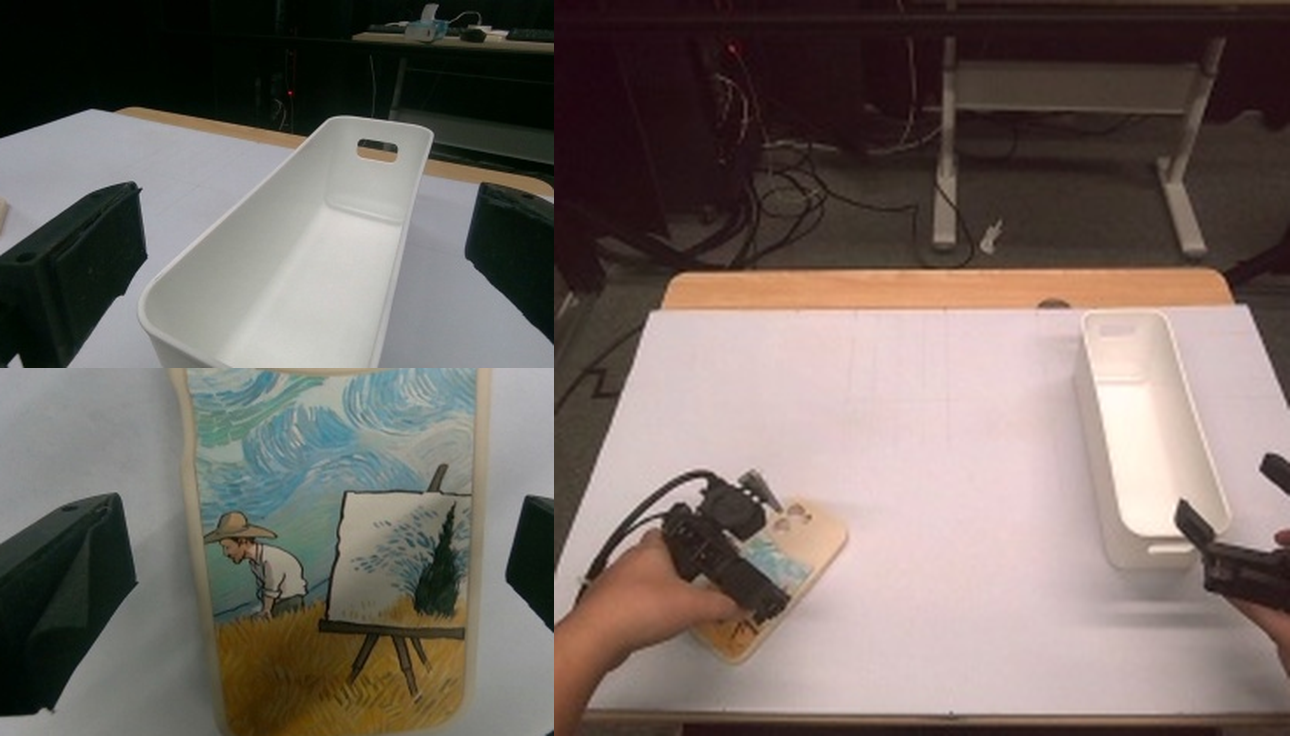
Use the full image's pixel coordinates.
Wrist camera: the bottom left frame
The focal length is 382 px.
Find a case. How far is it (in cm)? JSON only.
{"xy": [330, 539], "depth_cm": 10.1}
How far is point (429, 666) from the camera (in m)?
0.112
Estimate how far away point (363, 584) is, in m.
0.104
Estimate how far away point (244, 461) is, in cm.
9.5
